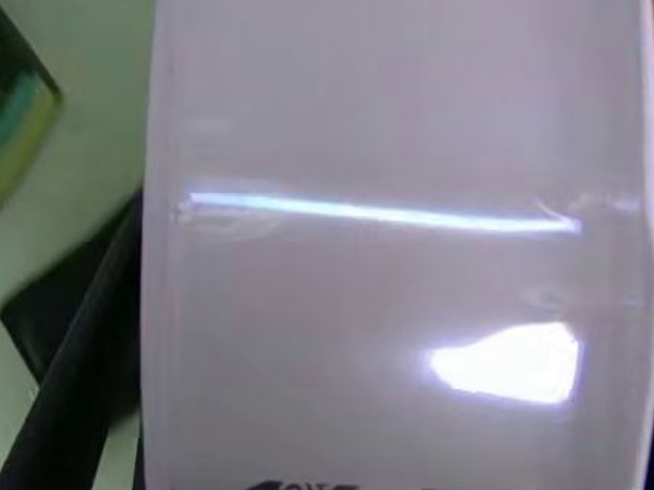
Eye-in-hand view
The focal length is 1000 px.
If I'm looking through this camera, how far away is the point at x=138, y=130?
[A] 19.7 cm [B] 42.6 cm
-> B
how far away is the point at x=63, y=23 from the camera in this shot
[A] 43.9 cm [B] 76.6 cm [C] 25.1 cm
-> A
the point at x=591, y=302 further than 16 cm from cam
[A] Yes [B] No
-> B
What's farther from the viewpoint: the point at x=423, y=470 or the point at x=62, y=81?
[A] the point at x=62, y=81 [B] the point at x=423, y=470
-> A
